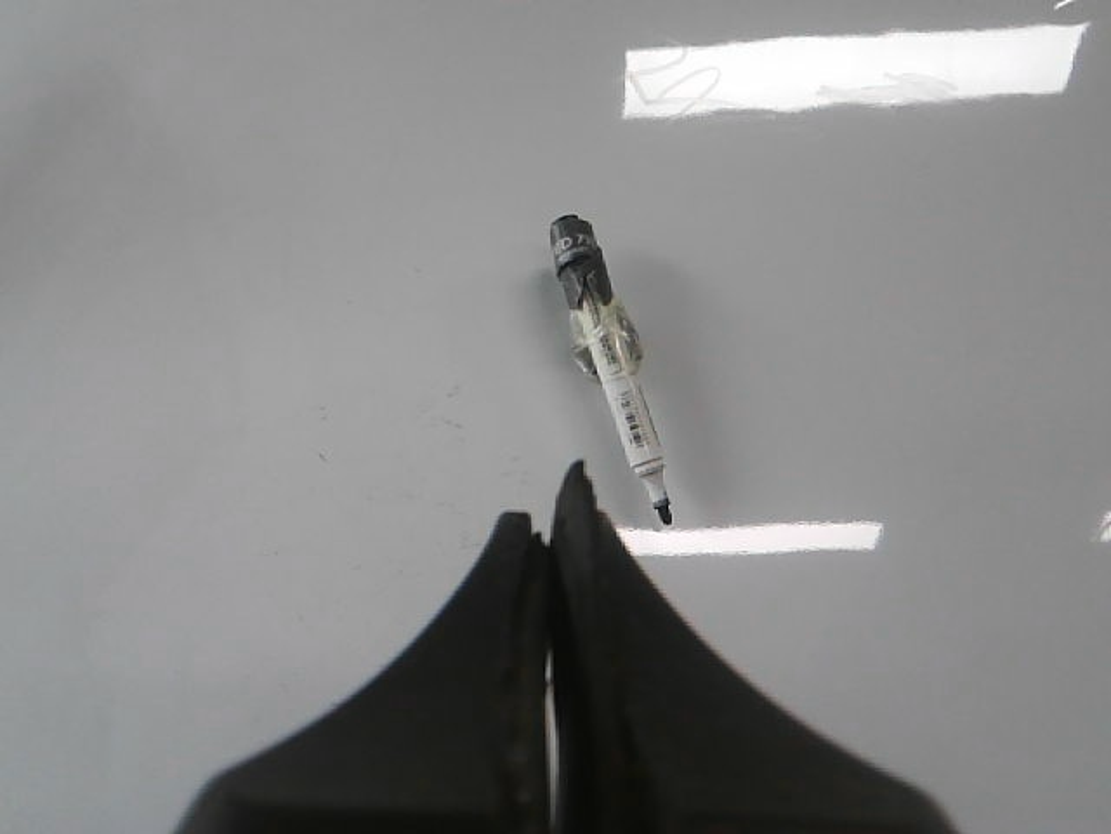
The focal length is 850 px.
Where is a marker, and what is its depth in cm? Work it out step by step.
Position in the image: (608, 348)
Edges: (553, 222), (662, 476)
Size in pixels = √((662 − 553)² + (476 − 222)²) = 276 px
True size ≈ 11.9 cm
Distance from the camera = focal length × true size ÷ size in pixels = 850 × 11.9 ÷ 276 = 36.6 cm
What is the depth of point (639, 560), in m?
0.364
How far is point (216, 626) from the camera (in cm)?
35.9
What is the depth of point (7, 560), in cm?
36.7
